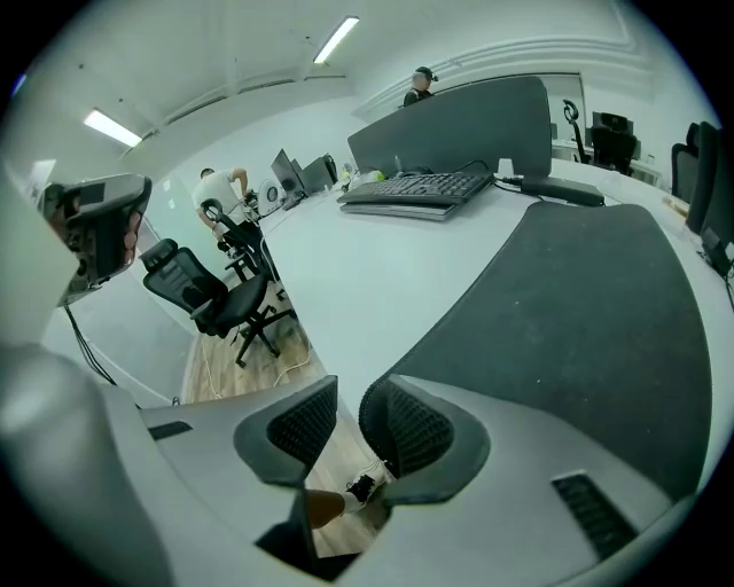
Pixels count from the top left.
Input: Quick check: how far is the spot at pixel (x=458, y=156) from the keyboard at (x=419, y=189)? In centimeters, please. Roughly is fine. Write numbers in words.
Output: Twenty-seven centimetres
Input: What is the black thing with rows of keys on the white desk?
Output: A computer keyboard
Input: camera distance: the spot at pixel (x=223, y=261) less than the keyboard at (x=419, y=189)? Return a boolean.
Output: False
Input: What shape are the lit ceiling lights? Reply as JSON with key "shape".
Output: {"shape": "long rectangle"}
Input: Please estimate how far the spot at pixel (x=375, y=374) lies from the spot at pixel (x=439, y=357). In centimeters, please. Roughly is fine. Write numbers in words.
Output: Five centimetres
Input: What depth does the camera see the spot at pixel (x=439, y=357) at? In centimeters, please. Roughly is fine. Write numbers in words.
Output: Twelve centimetres
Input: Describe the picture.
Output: A fisheye view past two black gripper fingers shows an office with a white desk holding a keyboard and a dark mat, black office chairs, and two people in the background.
